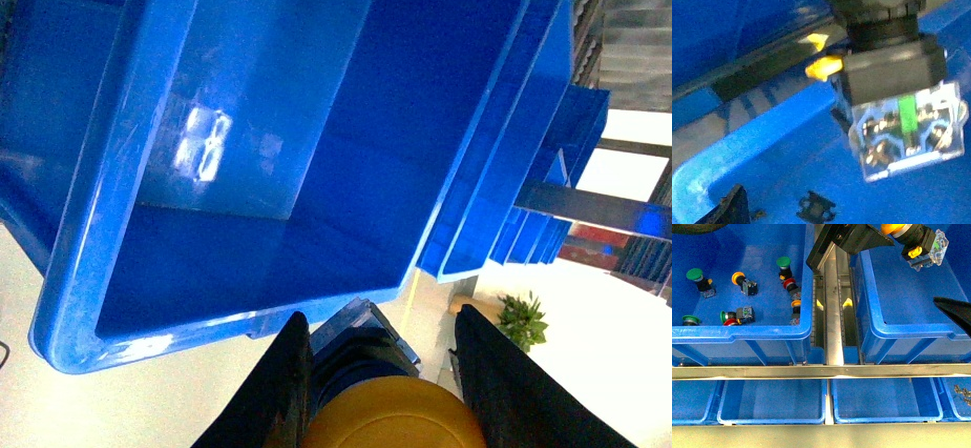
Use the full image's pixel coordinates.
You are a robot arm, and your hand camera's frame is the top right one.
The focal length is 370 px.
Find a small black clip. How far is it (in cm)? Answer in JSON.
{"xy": [816, 210], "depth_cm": 35.6}
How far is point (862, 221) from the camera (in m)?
0.372
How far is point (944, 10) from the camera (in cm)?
30.8
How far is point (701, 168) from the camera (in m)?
0.174
